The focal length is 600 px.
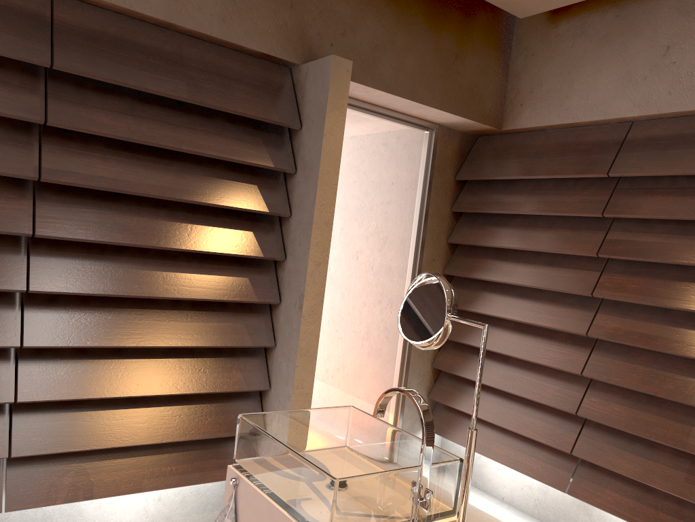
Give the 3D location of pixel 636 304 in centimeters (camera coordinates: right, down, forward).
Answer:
(132, 20, 275)

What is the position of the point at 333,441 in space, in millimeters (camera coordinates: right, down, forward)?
(-37, 475, 1587)

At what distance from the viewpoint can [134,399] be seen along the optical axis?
2355mm

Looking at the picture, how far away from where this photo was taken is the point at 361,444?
156 cm

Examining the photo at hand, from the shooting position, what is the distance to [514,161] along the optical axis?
333 centimetres

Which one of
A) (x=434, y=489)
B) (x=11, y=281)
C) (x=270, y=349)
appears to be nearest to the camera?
(x=434, y=489)

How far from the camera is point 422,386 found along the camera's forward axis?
3.62 meters

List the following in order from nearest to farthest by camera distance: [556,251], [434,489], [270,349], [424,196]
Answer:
[434,489]
[270,349]
[556,251]
[424,196]

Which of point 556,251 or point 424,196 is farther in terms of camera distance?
point 424,196

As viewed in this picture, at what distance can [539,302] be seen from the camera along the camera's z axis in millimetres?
3133

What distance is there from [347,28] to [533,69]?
1.15 m

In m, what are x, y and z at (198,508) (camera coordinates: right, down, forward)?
(-0.66, 1.09, 2.66)

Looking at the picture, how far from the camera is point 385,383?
348cm

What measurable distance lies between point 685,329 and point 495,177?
4.14 feet

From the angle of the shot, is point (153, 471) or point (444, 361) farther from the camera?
point (444, 361)

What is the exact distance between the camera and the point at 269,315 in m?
2.66

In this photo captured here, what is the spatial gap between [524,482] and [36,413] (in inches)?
95.7

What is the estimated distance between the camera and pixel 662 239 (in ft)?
8.66

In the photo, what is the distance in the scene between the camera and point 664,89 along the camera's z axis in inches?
107

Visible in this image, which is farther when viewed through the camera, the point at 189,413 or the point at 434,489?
the point at 189,413

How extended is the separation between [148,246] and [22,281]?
433 millimetres

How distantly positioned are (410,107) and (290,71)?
0.74 metres

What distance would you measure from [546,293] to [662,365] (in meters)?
0.68
